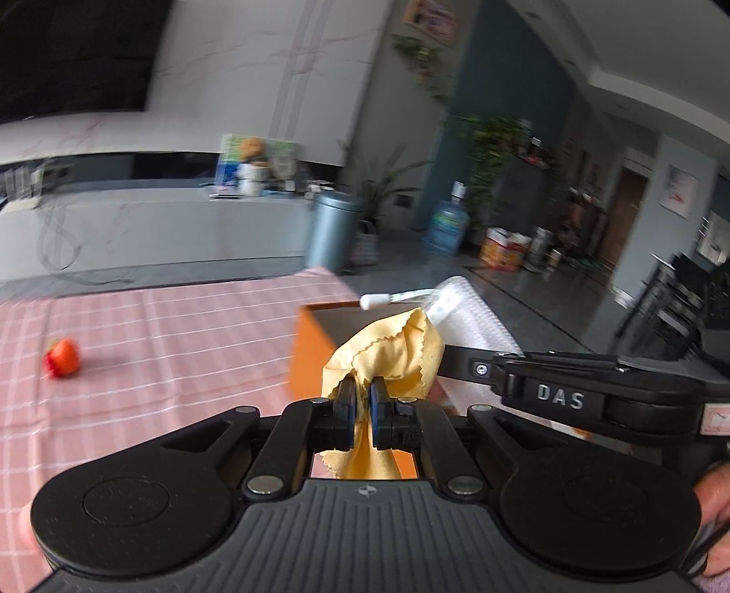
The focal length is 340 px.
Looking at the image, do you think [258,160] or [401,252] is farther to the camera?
[401,252]

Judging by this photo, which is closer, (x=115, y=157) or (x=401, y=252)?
(x=115, y=157)

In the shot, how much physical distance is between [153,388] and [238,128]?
1559mm

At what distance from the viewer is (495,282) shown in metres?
2.387

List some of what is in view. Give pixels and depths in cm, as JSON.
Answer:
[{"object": "crumpled yellow cloth", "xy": [388, 356], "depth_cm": 13.7}]

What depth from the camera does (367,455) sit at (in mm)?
116

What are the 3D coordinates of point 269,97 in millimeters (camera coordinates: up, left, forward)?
(1064, 495, 1463)

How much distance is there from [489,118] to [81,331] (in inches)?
115.39

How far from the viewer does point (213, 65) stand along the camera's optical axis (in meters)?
1.200

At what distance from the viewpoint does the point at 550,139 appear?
3045 mm

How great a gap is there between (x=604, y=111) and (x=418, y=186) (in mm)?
3333

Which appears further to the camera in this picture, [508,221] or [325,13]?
[508,221]

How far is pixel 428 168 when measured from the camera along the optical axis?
92.26 inches

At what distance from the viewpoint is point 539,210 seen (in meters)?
3.057

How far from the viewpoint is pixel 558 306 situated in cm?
236.1

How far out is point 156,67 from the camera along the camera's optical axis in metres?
1.042

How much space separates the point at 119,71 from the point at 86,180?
54.0 cm

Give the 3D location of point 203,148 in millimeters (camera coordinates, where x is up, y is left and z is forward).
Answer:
(772, 801, 1417)
